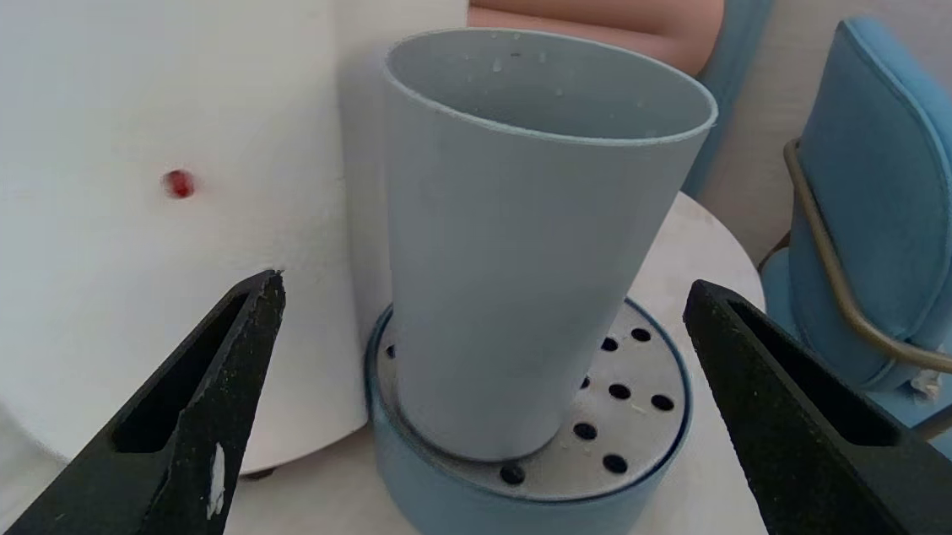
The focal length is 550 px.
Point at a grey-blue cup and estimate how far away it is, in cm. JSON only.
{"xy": [530, 224], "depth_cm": 11.6}
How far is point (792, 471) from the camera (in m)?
0.088
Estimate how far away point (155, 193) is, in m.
0.144
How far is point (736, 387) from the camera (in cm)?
10.7
